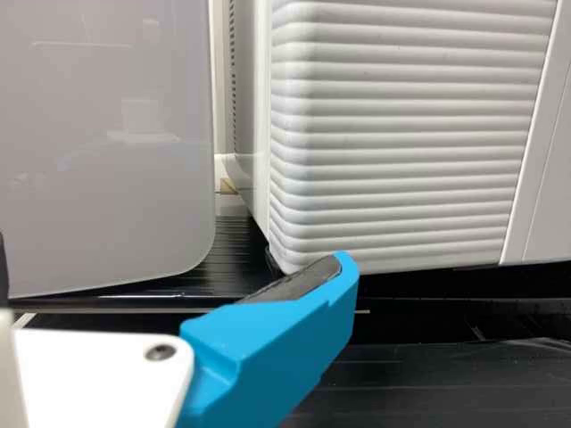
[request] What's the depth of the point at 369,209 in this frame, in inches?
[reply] roughly 6.6 in
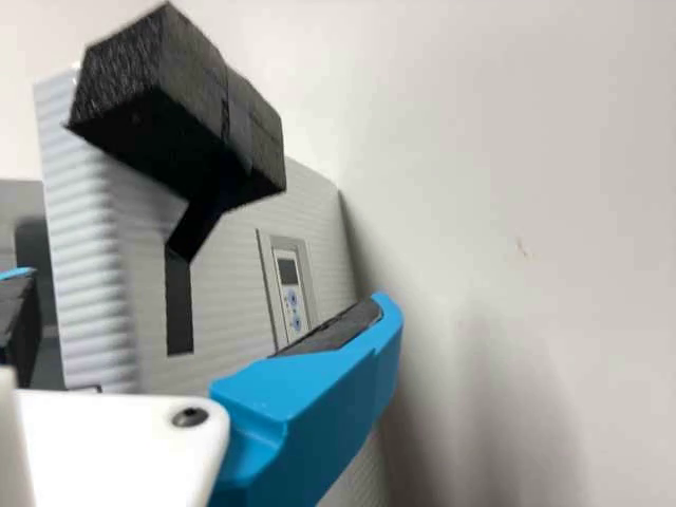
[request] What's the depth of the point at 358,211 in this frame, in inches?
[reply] roughly 17.2 in
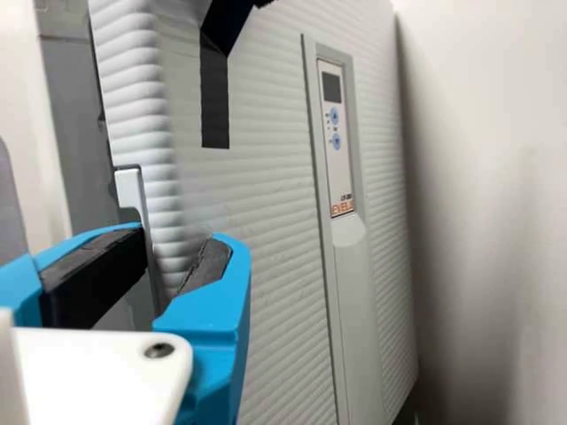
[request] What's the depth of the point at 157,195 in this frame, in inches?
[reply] roughly 4.8 in
